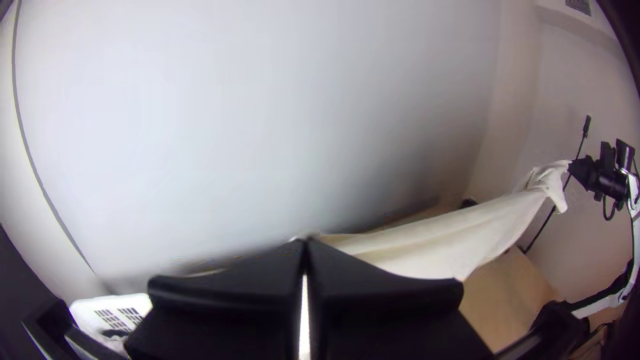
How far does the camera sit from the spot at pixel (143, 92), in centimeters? I'd estimate 39.6 cm.
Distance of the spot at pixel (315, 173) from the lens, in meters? Maybe 0.657 m.
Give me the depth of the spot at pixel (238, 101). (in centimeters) Approximately 48.6 cm.
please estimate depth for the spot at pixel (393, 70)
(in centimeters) Approximately 56.4 cm.
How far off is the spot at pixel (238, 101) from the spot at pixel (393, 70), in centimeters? I'd say 43.5 cm.
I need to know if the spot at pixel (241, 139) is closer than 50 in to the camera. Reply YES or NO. YES
